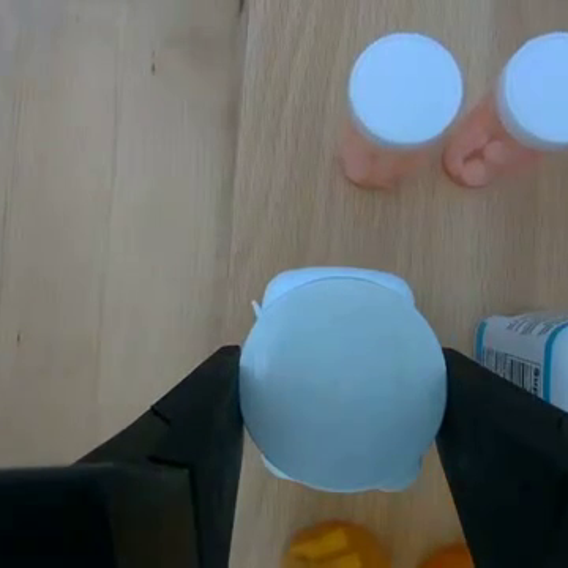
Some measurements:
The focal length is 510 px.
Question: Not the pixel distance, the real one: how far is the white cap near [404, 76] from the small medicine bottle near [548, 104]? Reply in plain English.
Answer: My estimate is 3.4 cm.

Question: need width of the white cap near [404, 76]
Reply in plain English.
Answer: 2.6 cm or so.

